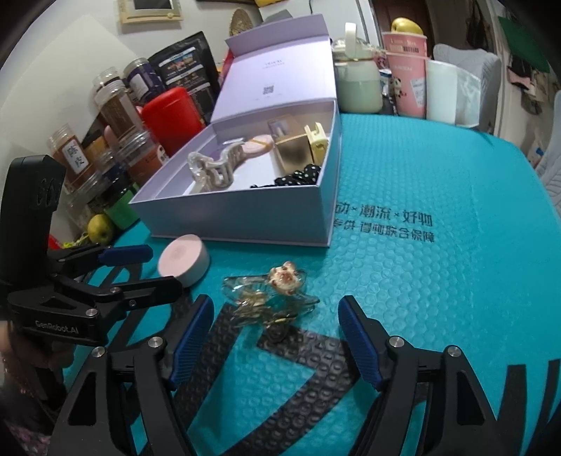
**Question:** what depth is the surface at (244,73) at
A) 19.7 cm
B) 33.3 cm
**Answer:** B)

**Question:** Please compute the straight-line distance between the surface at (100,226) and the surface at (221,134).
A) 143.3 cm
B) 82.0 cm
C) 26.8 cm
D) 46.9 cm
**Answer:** C)

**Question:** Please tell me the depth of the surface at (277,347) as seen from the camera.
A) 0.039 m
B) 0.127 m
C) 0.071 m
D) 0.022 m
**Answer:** B)

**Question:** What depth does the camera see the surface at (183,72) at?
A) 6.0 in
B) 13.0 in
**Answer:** B)

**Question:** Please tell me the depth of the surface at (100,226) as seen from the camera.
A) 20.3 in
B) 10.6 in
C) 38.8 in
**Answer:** B)

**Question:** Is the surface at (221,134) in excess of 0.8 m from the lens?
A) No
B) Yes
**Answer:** A)

